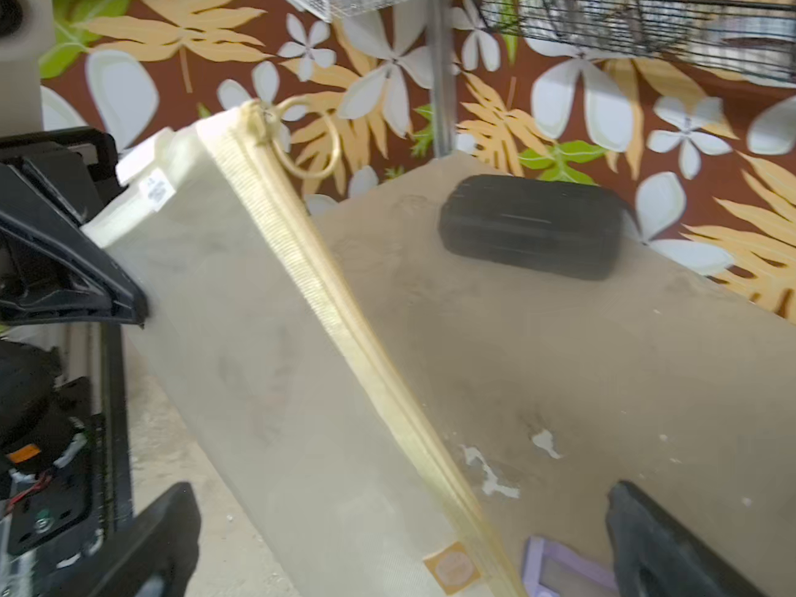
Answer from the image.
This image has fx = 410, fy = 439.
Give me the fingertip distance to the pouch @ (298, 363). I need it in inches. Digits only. 2.5
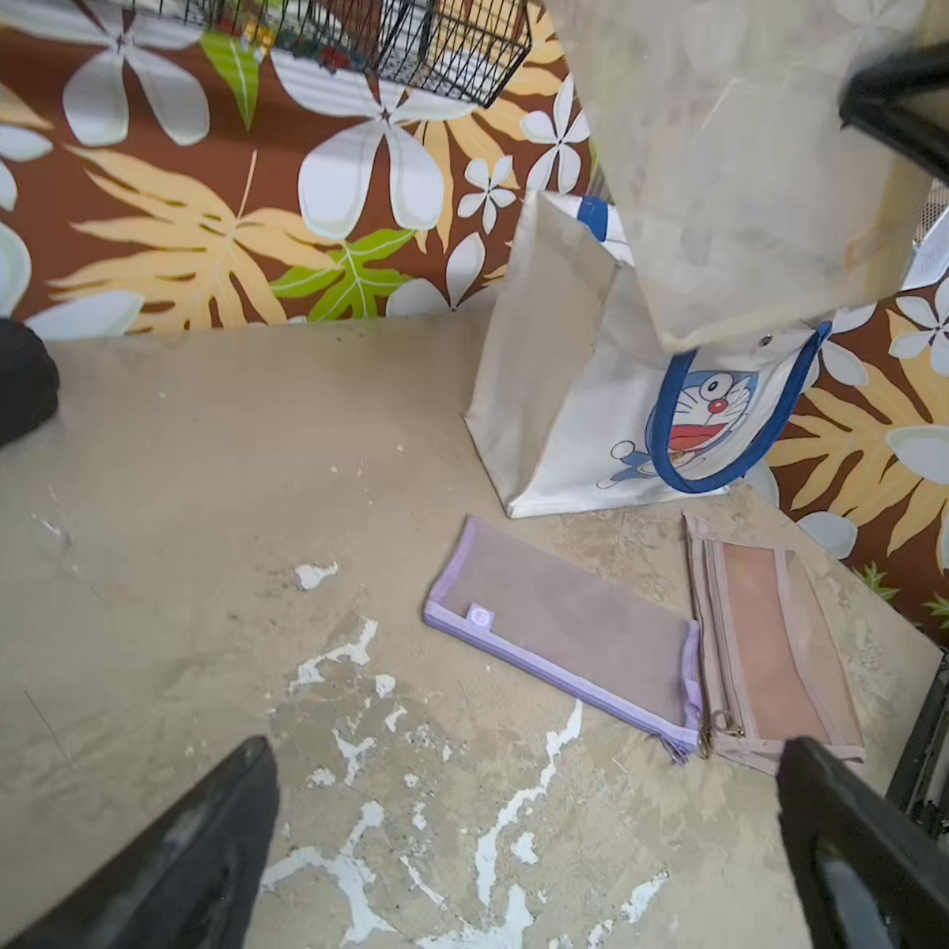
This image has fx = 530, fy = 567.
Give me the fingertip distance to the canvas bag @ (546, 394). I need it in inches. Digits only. 15.7
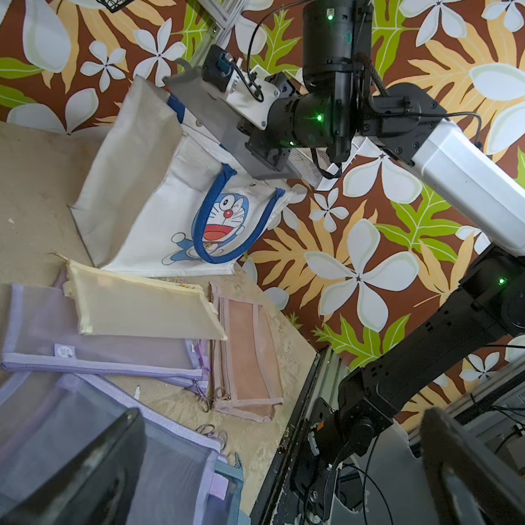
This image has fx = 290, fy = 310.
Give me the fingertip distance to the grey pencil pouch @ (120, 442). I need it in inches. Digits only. 1.9
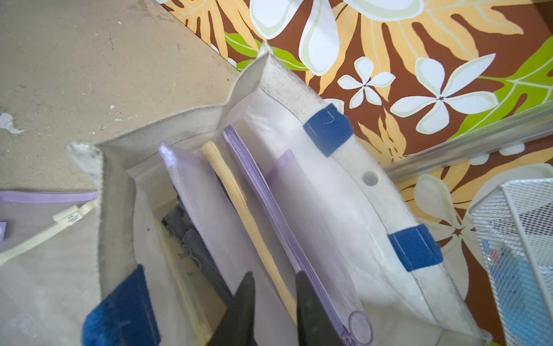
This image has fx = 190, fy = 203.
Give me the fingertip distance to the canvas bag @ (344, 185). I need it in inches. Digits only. 5.6
